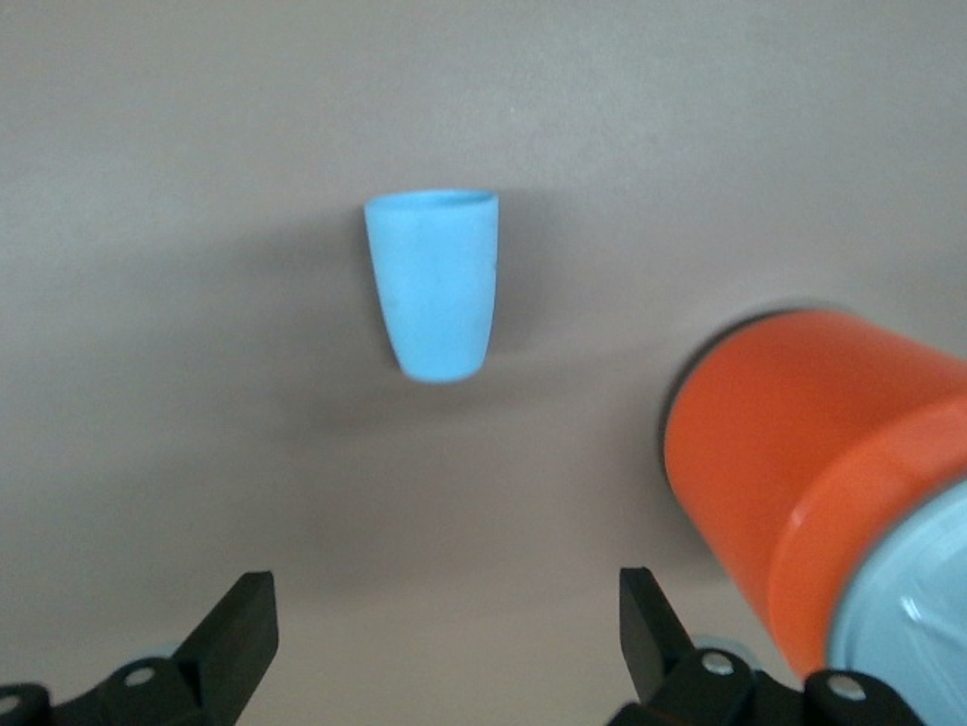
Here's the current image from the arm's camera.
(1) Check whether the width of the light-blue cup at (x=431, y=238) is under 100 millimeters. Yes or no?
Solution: Yes.
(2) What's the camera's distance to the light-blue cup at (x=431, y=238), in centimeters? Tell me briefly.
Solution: Relative to the camera, the light-blue cup at (x=431, y=238) sits at a depth of 31.5 centimeters.
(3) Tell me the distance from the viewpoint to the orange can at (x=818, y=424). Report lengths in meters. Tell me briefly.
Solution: The camera is separated from the orange can at (x=818, y=424) by 0.276 meters.
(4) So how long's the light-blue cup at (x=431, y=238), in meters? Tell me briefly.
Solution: Tip to tip, the light-blue cup at (x=431, y=238) measures about 0.120 meters.
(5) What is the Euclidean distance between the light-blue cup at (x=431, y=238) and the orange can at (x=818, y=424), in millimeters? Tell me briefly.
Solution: The light-blue cup at (x=431, y=238) and the orange can at (x=818, y=424) are 214 millimeters apart.
